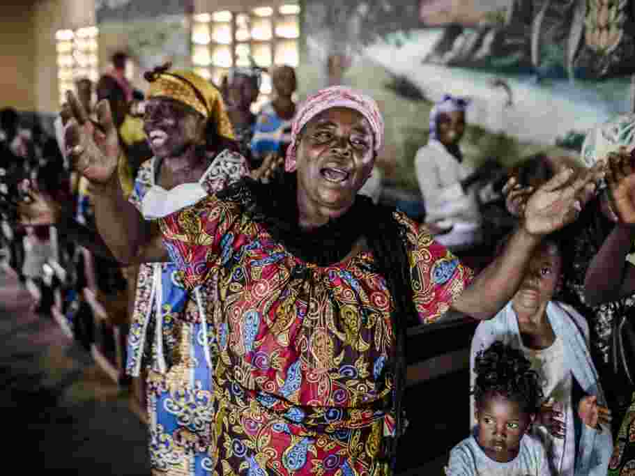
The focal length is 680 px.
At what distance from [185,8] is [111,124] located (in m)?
8.28

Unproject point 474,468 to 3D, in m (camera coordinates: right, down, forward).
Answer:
(0.50, 0.73, 2.14)

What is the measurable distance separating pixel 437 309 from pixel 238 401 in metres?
0.51

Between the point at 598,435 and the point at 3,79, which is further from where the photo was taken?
the point at 3,79

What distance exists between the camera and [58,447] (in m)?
3.42

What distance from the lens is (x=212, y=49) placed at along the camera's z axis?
8.81 meters

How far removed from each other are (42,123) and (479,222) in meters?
13.4

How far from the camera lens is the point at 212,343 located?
2.24 meters

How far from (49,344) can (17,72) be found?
40.6 ft

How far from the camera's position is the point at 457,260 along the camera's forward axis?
1579mm

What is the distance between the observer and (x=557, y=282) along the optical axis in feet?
7.33

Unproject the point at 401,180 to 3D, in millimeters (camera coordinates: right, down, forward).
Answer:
(734, -502, 5925)

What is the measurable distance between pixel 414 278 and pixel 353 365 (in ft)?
0.83

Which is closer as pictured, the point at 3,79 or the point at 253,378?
the point at 253,378

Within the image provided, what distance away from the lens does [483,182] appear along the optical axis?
501 centimetres

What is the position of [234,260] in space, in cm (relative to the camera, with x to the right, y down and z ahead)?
(-19, 5, 155)

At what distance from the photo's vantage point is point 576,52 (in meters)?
4.33

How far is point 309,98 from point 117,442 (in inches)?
98.0

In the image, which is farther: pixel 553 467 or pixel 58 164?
pixel 58 164

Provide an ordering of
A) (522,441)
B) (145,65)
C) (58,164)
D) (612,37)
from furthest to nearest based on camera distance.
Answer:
(145,65), (58,164), (612,37), (522,441)

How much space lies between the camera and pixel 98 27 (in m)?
12.3

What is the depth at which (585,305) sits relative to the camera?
2.26m

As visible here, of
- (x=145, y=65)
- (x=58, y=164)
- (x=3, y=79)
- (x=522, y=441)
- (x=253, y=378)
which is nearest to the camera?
(x=253, y=378)
